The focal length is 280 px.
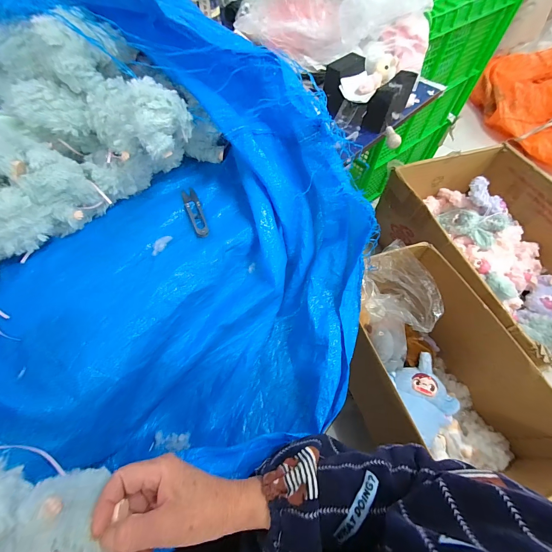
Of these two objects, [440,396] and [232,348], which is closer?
[232,348]

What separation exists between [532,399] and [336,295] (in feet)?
1.72

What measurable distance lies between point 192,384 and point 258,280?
0.19 metres

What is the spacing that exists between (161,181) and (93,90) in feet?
0.45

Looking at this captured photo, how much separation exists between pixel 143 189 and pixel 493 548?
532mm

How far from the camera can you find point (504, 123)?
53.97 inches

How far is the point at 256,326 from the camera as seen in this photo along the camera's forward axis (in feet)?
1.44

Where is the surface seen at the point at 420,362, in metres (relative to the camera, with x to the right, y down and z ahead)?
(0.388, 0.233, 0.746)

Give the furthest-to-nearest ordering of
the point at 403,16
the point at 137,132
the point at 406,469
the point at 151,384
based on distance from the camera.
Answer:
1. the point at 403,16
2. the point at 151,384
3. the point at 137,132
4. the point at 406,469

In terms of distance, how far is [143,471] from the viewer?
241 mm

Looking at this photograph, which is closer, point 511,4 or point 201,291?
point 201,291

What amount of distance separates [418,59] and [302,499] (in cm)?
82.7

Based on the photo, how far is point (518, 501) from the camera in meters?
0.19

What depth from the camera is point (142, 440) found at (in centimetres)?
42.4

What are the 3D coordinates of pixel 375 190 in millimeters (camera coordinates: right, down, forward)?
(404, -350, 1129)

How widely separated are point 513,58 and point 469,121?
0.57m

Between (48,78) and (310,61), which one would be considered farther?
(310,61)

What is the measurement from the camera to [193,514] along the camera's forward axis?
0.22m

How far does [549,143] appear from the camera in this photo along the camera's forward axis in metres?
1.26

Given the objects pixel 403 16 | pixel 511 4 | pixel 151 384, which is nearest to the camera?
pixel 151 384

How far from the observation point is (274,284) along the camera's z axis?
15.46 inches

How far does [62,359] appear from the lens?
1.003 feet

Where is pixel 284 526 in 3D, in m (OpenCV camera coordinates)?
(0.007, 0.209, 0.232)
